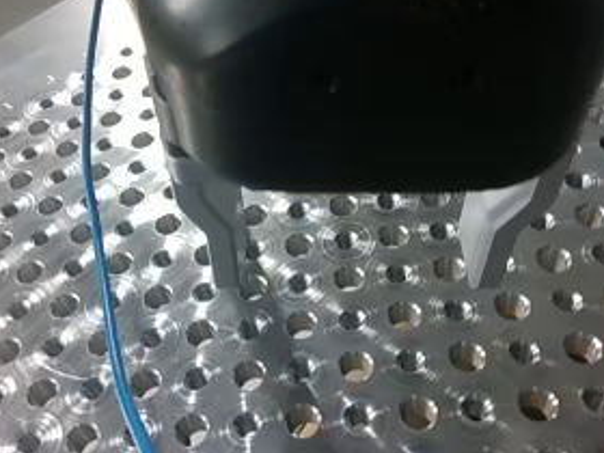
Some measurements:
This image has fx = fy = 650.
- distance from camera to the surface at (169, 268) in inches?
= 7.8
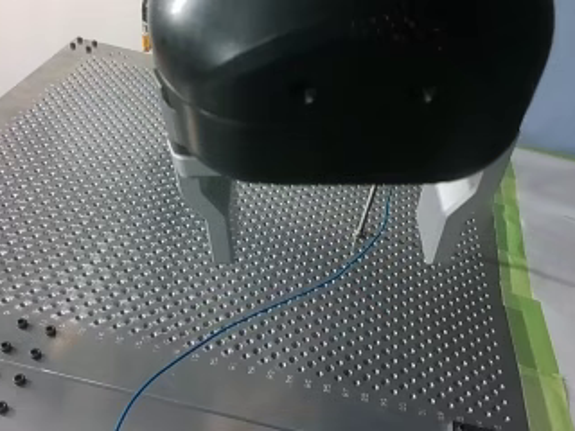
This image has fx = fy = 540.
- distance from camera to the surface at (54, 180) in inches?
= 29.1
